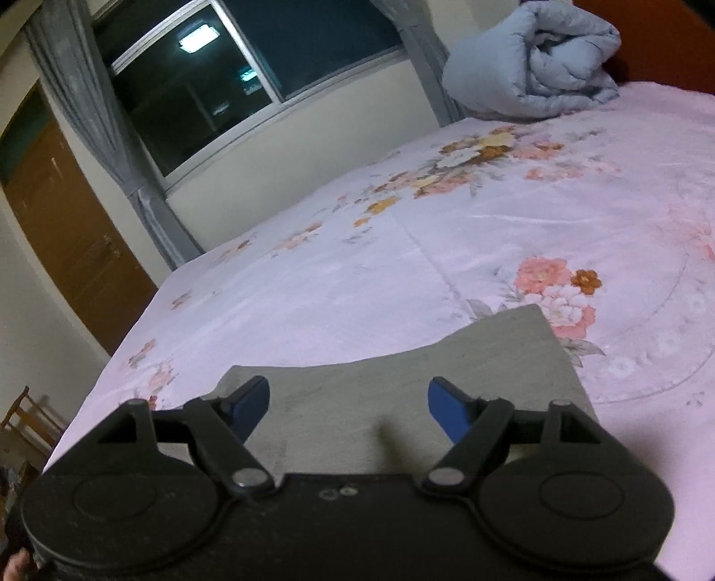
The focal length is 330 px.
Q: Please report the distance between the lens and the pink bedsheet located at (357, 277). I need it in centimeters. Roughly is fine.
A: Approx. 46 centimeters
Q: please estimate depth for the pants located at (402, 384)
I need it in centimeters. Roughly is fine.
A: Approx. 26 centimeters
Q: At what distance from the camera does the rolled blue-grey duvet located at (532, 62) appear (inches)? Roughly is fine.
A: Approx. 23 inches
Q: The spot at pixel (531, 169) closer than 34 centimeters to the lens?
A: No
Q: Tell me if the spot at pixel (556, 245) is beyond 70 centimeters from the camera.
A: No
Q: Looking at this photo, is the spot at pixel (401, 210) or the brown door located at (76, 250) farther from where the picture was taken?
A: The brown door located at (76, 250)
